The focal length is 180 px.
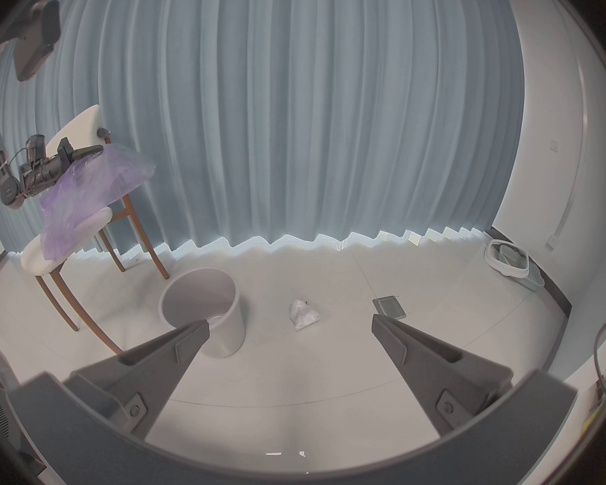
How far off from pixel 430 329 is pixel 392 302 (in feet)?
0.617

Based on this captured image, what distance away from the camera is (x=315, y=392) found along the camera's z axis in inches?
16.36

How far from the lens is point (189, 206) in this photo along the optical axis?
72.5 cm

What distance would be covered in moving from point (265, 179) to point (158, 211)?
0.559 m

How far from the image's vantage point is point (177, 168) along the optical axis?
60.6 cm

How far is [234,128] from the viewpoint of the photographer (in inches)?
24.27

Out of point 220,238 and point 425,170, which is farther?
point 220,238

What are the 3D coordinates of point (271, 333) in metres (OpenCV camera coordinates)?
(-0.106, 0.310, 0.563)

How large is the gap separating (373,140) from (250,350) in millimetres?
992

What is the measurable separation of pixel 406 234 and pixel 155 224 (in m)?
1.529

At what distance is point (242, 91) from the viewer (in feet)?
1.807

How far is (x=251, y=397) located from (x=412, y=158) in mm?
1166

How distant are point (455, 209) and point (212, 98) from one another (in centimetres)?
149.8

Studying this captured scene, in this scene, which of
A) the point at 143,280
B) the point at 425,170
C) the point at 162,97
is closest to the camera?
the point at 162,97

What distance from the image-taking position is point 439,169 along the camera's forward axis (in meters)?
0.798

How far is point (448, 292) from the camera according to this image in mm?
700

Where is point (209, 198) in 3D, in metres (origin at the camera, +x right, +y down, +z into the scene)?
(-0.463, -0.216, 0.797)

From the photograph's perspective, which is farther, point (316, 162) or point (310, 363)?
point (316, 162)

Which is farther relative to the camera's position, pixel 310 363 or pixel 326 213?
pixel 326 213

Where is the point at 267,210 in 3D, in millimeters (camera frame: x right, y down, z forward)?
(-171, -153, 838)

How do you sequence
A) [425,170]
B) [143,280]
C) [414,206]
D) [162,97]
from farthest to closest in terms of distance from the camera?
[414,206]
[425,170]
[143,280]
[162,97]

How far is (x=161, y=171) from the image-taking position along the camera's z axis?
63.7 centimetres

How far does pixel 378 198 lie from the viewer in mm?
891
